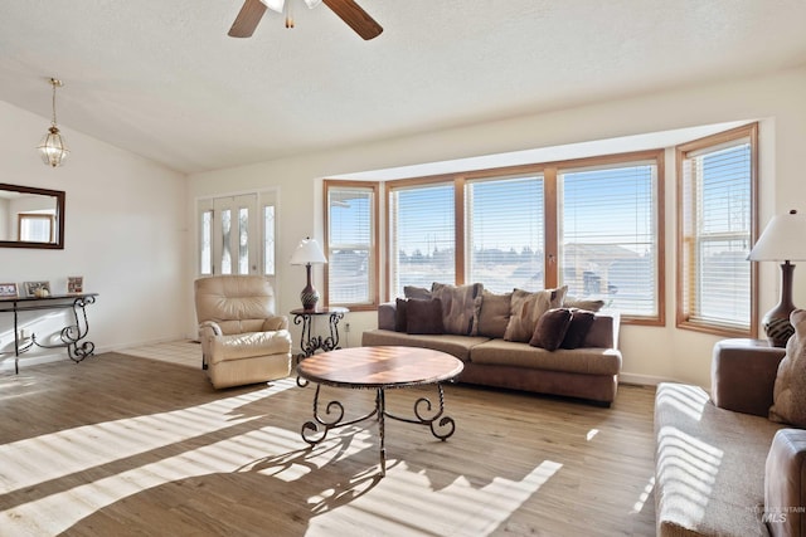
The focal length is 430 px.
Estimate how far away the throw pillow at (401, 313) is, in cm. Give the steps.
Edge pixels: (401, 298), (400, 332)
Actual size ≈ 36.3 cm
Size in pixels = √((401 − 400)² + (332 − 298)²) = 34 px
Depth = focal length × actual size ÷ size in pixels = 430 × 36.3 ÷ 34 = 459.1 cm
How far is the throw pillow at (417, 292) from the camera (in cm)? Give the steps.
Edge pixels: (403, 291), (431, 293)
Actual size ≈ 31.2 cm
Size in pixels = √((431 − 403)² + (293 − 291)²) = 28 px
Depth = focal length × actual size ÷ size in pixels = 430 × 31.2 ÷ 28 = 479.1 cm
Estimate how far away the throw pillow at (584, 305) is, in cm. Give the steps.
Edge pixels: (563, 303), (604, 305)
Actual size ≈ 36.7 cm
Size in pixels = √((604 − 563)² + (305 − 303)²) = 41 px
Depth = focal length × actual size ÷ size in pixels = 430 × 36.7 ÷ 41 = 384.9 cm
